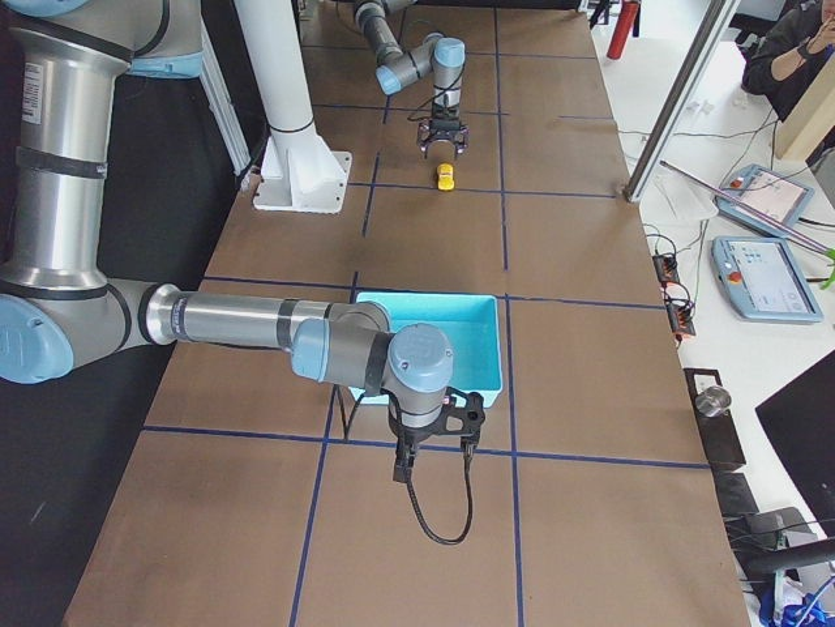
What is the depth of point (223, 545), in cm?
91.0
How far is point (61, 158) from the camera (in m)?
0.554
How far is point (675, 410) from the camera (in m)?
1.061
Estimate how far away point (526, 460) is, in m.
1.001
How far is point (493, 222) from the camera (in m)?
1.393
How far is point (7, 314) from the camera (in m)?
0.560
